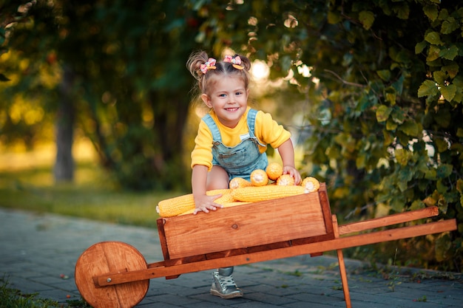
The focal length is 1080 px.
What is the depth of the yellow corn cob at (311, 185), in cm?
626.2
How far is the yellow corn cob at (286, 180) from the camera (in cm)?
653.1
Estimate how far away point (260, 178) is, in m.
6.552
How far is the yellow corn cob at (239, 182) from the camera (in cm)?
699.5
